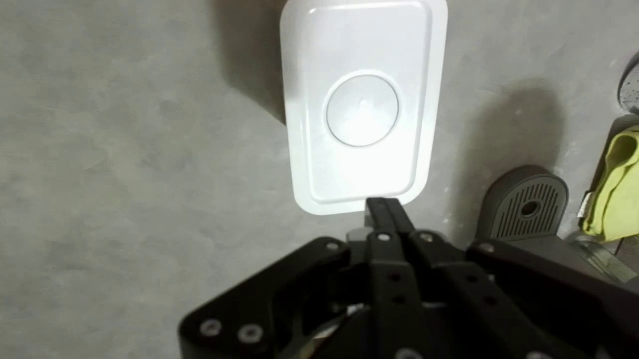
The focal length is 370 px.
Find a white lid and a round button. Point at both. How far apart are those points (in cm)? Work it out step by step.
White lid: pixel (362, 45), depth ≈ 22.9 cm
Round button: pixel (362, 108), depth ≈ 25.0 cm
Offset in the image plane ≈ 3.6 cm
Depth offset = 25.0 − 22.9 = 2.1 cm
Total distance = √(offset in the image plane² + depth offset²) = √(3.6² + 2.1²) = 4.2 cm
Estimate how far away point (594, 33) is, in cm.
42.2
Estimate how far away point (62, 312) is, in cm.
50.3
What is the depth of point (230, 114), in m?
0.403
